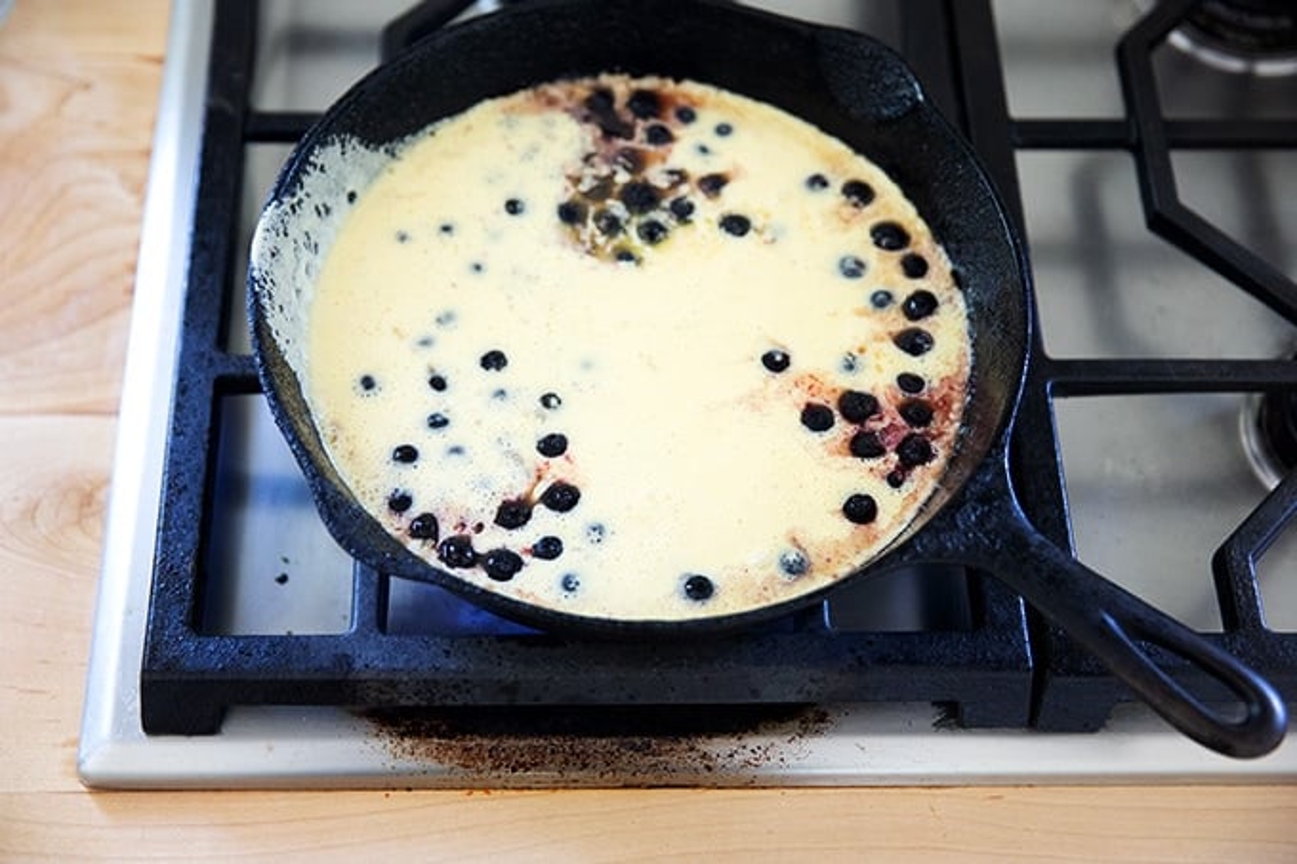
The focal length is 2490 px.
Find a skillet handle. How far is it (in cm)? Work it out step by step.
Pixel: (1133, 662)
Opposite edges: (1000, 548), (1278, 742)
Apparent size = sqrt((1278 - 1000)^2 + (742 - 548)^2) = 339 px
Physical size: about 11.0 cm
Depth = focal length * physical size / apparent size = 2490 * 11.0 / 339 = 80.8 cm
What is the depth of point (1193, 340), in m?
1.01
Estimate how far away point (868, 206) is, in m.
1.00
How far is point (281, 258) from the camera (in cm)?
93.0
